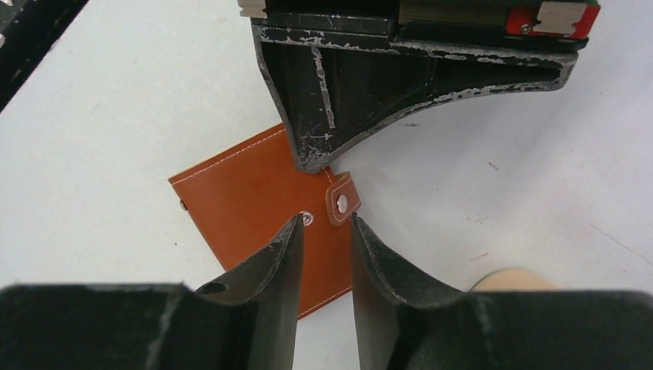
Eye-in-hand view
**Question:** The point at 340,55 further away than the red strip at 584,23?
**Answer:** yes

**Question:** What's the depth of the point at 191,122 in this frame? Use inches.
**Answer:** 6.9 in

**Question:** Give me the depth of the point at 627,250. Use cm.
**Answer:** 28.2 cm

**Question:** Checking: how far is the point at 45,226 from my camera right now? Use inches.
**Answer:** 6.6 in

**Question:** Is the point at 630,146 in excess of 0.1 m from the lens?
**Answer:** yes

